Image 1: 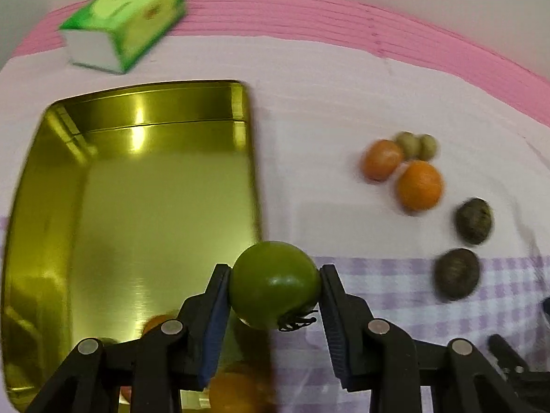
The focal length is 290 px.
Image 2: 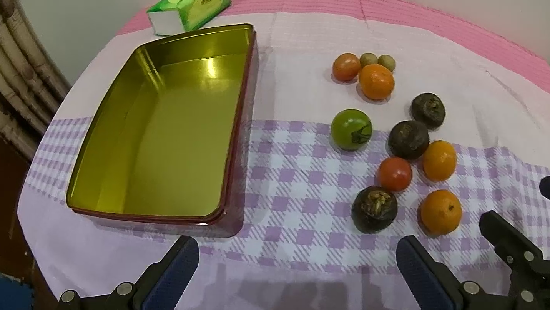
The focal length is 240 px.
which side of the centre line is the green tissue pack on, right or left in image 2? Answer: left
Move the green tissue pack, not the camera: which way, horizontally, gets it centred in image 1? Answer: right
